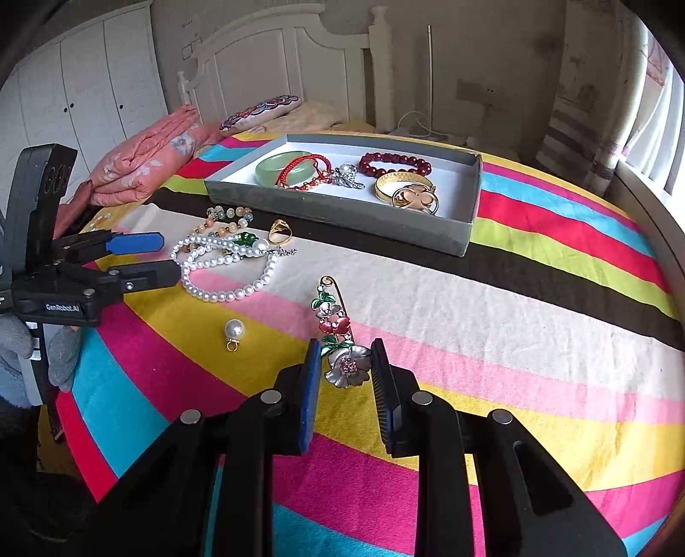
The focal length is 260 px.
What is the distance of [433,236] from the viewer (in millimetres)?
185

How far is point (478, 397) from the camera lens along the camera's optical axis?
4.65 inches

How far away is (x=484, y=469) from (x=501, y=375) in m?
0.085

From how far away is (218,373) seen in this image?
0.140 metres

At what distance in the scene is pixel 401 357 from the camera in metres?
0.140

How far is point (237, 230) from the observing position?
0.239m

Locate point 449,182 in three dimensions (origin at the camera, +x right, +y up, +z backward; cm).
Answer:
(12.0, 11.6, -27.1)

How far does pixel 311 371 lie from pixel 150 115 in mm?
2489

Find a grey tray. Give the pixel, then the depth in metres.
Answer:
[343,208], 0.206 metres

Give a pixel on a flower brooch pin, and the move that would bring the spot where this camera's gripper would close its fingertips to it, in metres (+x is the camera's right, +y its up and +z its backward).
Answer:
(338, 339), offset (-0.004, 0.009, 0.003)

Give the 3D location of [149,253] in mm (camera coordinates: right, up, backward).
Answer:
(-221, 34, -237)

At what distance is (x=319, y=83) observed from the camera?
94.5cm

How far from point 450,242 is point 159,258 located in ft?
0.910

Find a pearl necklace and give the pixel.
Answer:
[223,274]

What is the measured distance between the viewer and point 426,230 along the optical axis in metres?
0.184

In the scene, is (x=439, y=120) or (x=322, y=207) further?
(x=439, y=120)

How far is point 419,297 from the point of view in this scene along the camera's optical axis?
16.8 centimetres

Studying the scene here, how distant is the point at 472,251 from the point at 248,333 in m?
0.177

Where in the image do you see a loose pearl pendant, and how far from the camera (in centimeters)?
(234, 331), 14.9 centimeters

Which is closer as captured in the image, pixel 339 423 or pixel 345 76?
pixel 339 423

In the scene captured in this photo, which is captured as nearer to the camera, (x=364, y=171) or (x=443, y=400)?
(x=443, y=400)
